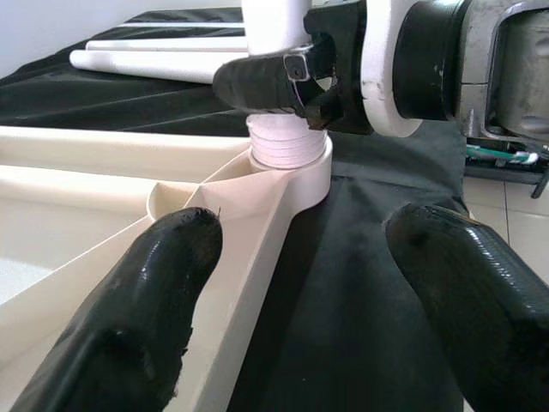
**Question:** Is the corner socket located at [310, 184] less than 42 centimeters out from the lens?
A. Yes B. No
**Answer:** A.

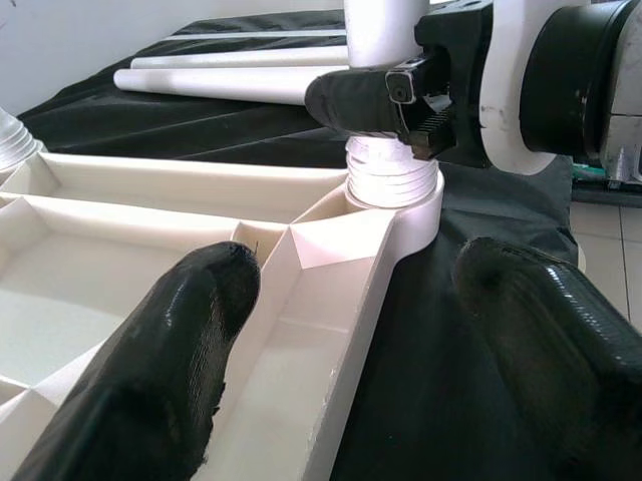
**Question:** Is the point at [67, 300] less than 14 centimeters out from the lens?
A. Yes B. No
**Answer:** B.

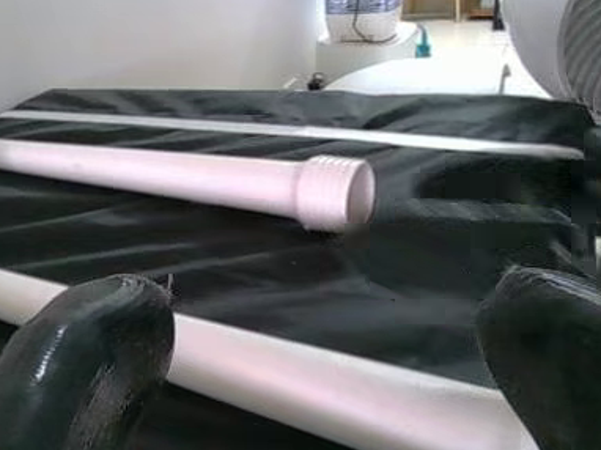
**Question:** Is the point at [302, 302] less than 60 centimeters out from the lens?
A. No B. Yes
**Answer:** B.

